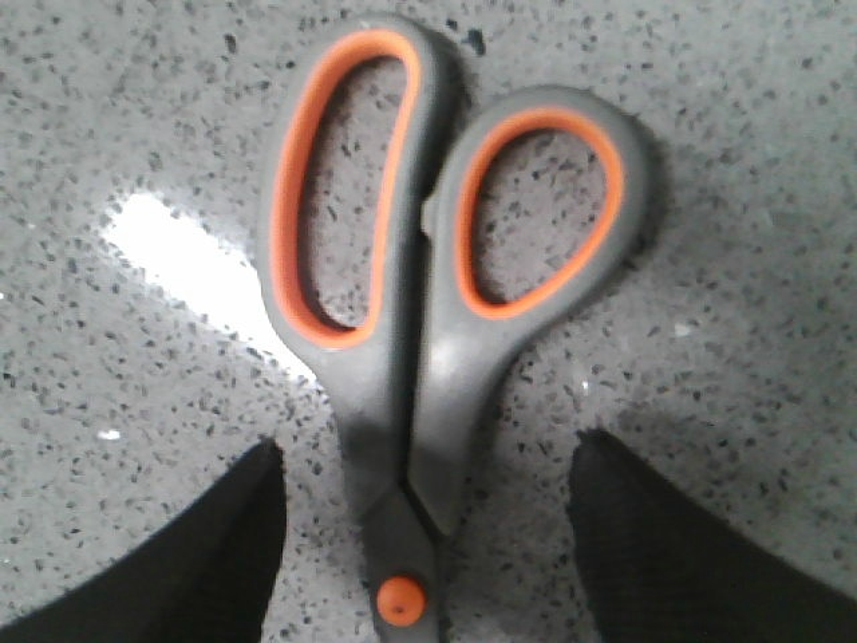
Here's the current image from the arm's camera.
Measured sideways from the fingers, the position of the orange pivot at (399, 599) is 0.8 cm left.
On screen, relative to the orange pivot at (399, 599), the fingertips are higher.
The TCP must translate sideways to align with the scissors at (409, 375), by 0.5 cm left.
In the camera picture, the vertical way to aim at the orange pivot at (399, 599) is down.
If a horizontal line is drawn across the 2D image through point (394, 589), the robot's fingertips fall above it.
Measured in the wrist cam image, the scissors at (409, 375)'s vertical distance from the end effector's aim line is 0.9 cm up.
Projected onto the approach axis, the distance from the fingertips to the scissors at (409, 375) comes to 2.6 cm.
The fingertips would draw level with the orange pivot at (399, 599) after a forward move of 1.0 cm.
